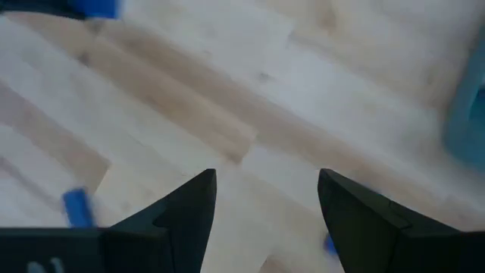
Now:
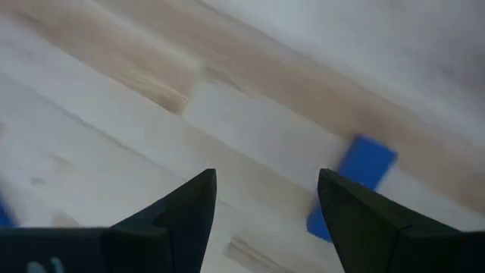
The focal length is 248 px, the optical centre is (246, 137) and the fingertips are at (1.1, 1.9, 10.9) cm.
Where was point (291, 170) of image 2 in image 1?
[311, 204]
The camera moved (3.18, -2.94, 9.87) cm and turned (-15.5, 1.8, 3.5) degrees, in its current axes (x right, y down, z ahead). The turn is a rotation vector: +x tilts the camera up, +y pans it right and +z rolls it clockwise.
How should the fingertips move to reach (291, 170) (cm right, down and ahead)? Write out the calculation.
Match in image 1: (311, 204)
Lens distortion: small
With the camera's turn undone = (311, 204) rotated by (15.5, -1.8, -3.5) degrees = (303, 131)
Disparity in y = 131 - 170 = -39 px
Pixels from centre = 131 - 137 = -6 px
Depth = (focal length * move down - pixels from centre * move ahead) / disparity = (248 * (-2.94) - (-6) * 9.87) / (-39) = (-729.12 - (-59.22)) / (-39) = -669.9 / (-39) = 17.2 cm
Right of the camera = (x - centre x) * depth / focal length = (291 - 246) * 17.2 / 248 = 3.1 cm
Down from the camera = (y - centre y) * depth / focal length = (170 - 137) * 17.2 / 248 = 2.3 cm
Offset = (right, down, depth) - fingertips = (3.1, 2.3, 17.2) - (1.1, 1.9, 10.9) = (2.0, 0.4, 6.3) cm
Between the fingers? no
